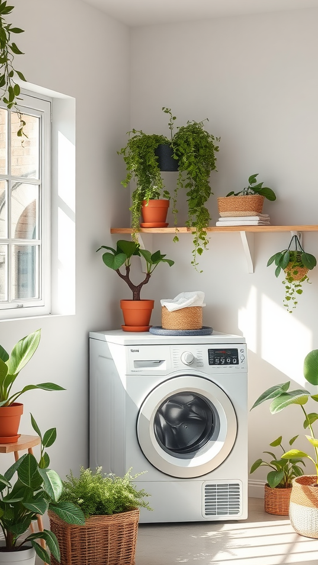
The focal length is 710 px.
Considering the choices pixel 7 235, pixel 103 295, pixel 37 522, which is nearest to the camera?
pixel 37 522

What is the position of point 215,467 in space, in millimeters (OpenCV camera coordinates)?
(278, 908, 3467)

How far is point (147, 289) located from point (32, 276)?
87 cm

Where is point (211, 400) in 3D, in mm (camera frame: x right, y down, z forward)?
(257, 579, 3460)

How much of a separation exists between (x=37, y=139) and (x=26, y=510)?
6.11 feet

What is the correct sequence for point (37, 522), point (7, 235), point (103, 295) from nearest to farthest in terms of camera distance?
point (37, 522) < point (7, 235) < point (103, 295)

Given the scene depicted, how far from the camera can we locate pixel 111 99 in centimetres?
396

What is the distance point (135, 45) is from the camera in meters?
4.16

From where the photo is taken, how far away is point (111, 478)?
325 centimetres

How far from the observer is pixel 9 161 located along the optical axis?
3.31 metres

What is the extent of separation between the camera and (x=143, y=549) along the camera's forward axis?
3.14 meters

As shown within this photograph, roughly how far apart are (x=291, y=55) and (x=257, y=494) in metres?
2.42

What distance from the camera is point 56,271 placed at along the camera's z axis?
365 centimetres

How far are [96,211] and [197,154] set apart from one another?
2.03 ft

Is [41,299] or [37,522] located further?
[41,299]

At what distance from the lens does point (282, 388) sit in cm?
348

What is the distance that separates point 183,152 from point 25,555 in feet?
7.05

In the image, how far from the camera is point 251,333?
3.96 m

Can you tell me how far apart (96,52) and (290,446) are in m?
2.38

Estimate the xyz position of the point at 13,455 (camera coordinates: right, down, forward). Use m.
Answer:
(-0.65, 0.77, 3.15)

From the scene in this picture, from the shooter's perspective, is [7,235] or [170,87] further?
[170,87]

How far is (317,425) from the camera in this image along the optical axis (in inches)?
150
